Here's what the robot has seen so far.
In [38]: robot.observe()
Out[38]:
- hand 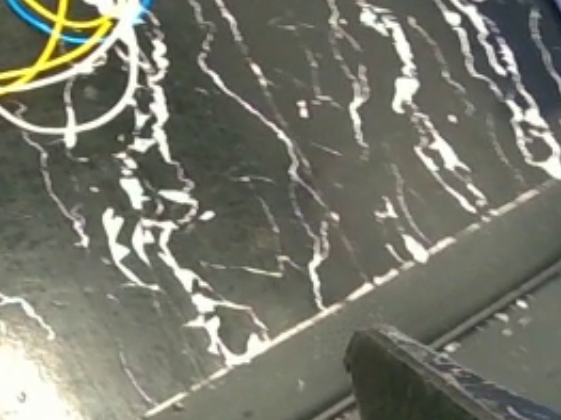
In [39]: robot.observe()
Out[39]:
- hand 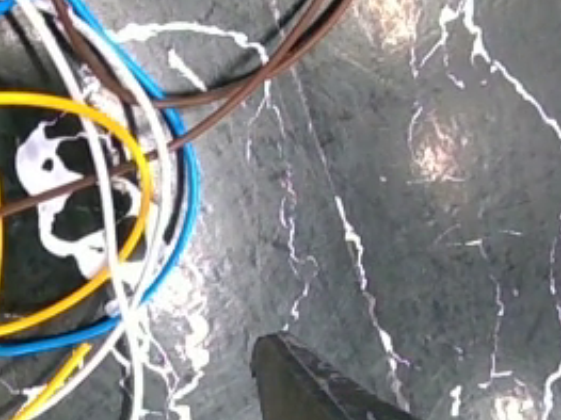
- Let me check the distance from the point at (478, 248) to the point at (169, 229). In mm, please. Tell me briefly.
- It comes to 79 mm.
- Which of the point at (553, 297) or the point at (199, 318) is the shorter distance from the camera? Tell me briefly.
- The point at (199, 318) is nearer.
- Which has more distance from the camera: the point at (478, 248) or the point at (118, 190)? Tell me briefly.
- It's the point at (478, 248).
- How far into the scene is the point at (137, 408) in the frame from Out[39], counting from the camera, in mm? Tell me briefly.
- I'd estimate 187 mm.
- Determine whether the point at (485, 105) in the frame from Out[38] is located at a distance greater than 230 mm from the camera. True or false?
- true
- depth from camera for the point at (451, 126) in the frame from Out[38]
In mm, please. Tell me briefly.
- Estimated at 452 mm.
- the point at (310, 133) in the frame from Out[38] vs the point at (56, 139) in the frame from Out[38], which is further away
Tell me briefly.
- The point at (310, 133) in the frame from Out[38] is farther.
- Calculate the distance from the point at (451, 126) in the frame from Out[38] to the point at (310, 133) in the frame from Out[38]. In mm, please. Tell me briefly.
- It comes to 83 mm.
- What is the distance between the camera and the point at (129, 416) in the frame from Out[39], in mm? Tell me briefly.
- Approximately 188 mm.
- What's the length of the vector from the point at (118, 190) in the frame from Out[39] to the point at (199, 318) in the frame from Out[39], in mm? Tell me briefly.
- Best guess: 36 mm.
